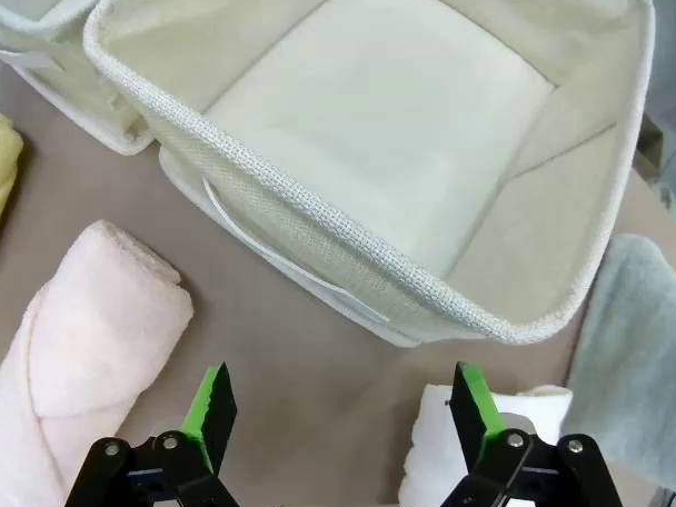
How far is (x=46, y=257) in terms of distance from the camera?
0.760ft

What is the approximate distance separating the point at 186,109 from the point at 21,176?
229 millimetres

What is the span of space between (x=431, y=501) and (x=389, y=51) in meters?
0.313

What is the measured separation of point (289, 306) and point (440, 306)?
14.7cm

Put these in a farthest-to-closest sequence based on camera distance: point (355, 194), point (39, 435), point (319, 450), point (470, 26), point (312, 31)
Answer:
point (470, 26), point (312, 31), point (355, 194), point (319, 450), point (39, 435)

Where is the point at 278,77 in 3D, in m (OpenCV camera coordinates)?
(-0.043, -0.129, 0.274)

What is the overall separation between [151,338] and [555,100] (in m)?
0.337

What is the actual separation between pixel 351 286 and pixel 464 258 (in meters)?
0.115

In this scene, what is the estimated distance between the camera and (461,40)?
0.997 ft

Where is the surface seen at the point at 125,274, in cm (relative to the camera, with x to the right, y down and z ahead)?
(-10.2, 0.9, 17.6)

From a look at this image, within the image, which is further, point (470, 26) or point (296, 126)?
point (470, 26)

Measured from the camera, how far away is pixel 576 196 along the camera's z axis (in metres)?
0.159

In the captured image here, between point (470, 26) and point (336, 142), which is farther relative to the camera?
point (470, 26)

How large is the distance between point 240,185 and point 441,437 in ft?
0.541

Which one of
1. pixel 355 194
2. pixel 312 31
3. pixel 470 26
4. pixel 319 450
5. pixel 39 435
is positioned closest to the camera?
pixel 39 435

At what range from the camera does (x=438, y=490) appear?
18.8 cm

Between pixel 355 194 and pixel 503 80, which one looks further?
pixel 503 80

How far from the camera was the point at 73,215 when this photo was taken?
0.239 meters

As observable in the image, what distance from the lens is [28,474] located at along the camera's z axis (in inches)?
5.71

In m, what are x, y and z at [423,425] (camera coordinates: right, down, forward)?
(0.050, 0.099, 0.217)

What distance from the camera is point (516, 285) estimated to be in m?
0.161

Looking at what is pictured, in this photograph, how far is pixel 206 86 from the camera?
0.233 m

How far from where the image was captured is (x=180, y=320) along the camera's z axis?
19.9cm
